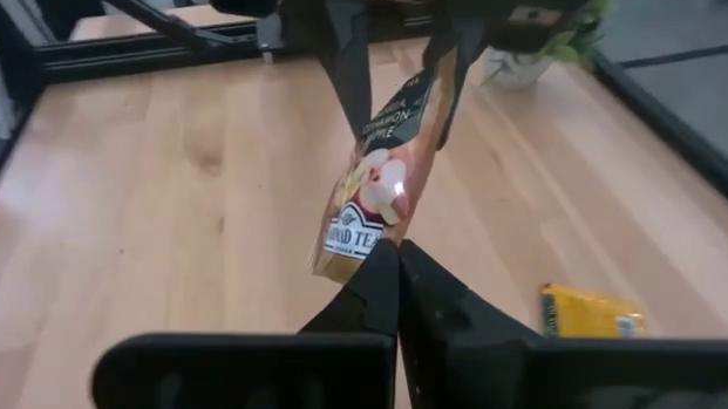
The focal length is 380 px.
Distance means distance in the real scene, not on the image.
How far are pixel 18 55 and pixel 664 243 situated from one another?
74.6cm

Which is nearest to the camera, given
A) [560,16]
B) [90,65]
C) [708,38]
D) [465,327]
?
[465,327]

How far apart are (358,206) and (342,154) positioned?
0.945ft

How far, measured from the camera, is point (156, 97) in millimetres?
481

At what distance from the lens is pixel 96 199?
0.38 m

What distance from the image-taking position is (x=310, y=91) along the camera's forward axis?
48.7 centimetres

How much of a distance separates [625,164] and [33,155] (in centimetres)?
64.6

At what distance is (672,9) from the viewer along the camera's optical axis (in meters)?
2.85

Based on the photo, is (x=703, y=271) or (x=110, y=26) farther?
(x=110, y=26)

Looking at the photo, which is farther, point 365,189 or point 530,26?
point 530,26

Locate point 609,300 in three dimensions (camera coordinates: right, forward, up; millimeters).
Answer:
(196, 305, -77)

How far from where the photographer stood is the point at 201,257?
335mm

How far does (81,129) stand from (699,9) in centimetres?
394.1

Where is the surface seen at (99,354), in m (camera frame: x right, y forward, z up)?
(-0.199, 0.281, -0.113)

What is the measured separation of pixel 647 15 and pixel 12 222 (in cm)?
372.9

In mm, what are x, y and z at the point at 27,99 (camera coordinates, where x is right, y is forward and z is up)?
(-429, 474, 135)

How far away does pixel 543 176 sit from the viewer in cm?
39.4

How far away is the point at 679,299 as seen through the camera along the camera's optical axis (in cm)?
30.9

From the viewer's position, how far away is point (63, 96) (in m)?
0.48

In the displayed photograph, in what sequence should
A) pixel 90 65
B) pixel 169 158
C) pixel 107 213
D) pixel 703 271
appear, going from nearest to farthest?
pixel 703 271
pixel 107 213
pixel 169 158
pixel 90 65

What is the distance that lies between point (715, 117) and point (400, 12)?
272.9 centimetres

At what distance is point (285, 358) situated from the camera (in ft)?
0.11
